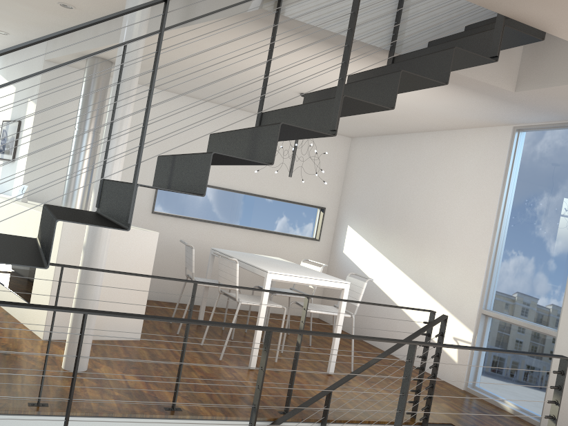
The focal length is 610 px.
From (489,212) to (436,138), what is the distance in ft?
3.61

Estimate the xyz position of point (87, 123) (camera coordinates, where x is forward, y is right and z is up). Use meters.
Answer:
(5.30, -1.69, 0.77)

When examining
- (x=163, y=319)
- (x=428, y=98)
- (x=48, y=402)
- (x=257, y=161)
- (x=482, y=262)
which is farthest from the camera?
(x=482, y=262)

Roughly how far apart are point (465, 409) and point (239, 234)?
10.8 feet

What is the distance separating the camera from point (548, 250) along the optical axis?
454 centimetres

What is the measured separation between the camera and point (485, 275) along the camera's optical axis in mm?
4991

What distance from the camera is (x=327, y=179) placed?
286 inches

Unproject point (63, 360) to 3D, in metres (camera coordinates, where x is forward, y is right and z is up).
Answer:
(3.67, -1.33, -0.89)

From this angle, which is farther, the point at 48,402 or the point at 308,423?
the point at 308,423

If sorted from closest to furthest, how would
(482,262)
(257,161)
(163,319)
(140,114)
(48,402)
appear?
(163,319) → (257,161) → (48,402) → (482,262) → (140,114)

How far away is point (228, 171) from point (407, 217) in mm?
2024

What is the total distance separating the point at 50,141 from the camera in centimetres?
600

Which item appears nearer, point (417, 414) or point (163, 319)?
point (163, 319)

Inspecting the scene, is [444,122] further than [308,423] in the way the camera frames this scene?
Yes

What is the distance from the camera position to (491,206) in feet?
16.6

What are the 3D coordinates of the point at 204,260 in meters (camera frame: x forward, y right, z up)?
(6.72, -0.87, -0.52)

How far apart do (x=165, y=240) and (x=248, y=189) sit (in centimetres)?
109

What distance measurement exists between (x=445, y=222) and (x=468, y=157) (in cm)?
61

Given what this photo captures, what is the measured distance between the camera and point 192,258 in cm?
516

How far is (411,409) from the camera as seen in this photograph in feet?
13.6

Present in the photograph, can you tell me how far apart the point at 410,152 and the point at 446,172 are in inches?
25.5

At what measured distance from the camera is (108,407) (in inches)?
124

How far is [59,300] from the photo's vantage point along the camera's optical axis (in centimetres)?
425
